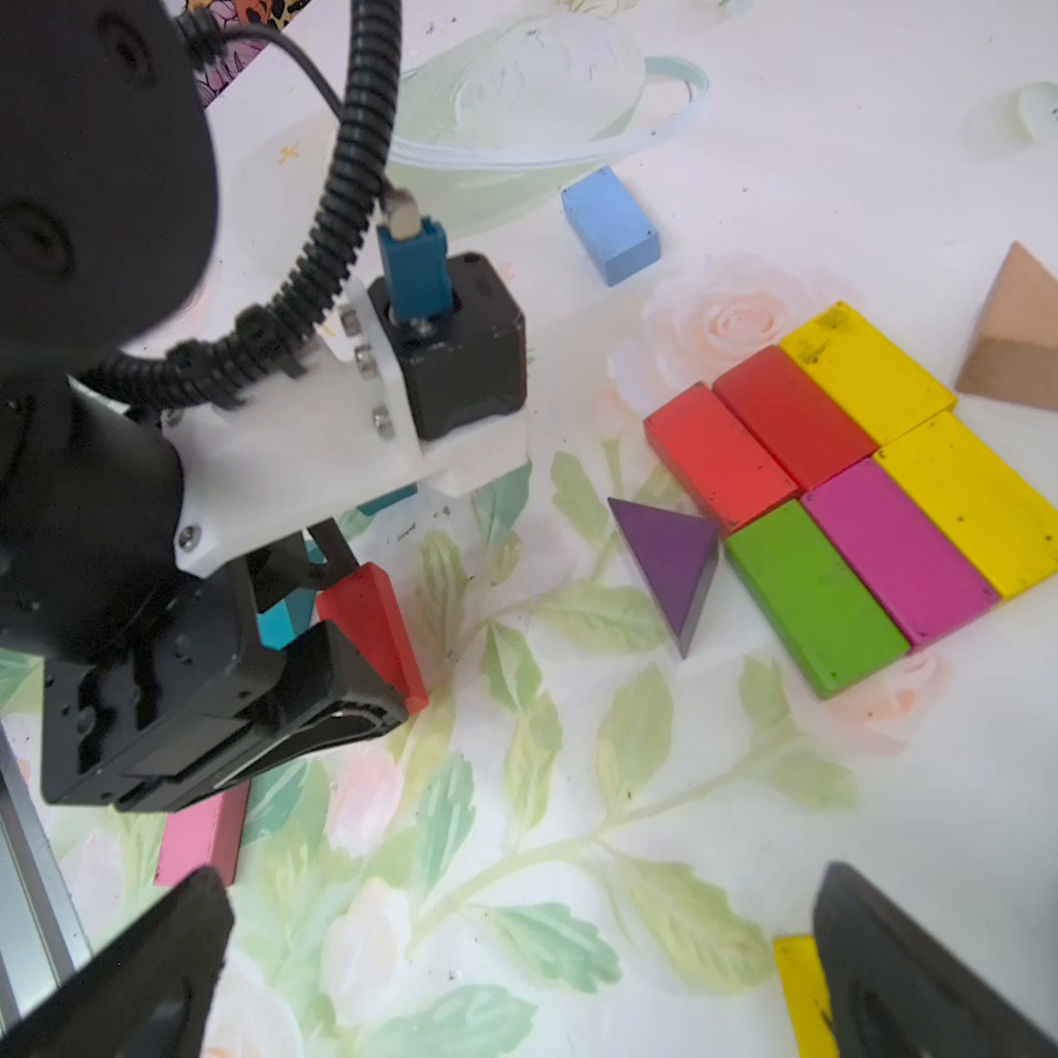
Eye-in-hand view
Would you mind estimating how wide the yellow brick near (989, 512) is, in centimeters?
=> 3.0 cm
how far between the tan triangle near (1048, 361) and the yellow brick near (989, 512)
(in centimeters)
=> 5.3 cm
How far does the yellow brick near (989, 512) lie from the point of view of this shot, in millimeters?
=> 191 mm
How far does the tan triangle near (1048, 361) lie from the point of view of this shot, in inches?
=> 7.7 in
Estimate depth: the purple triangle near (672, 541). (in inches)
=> 8.1 in
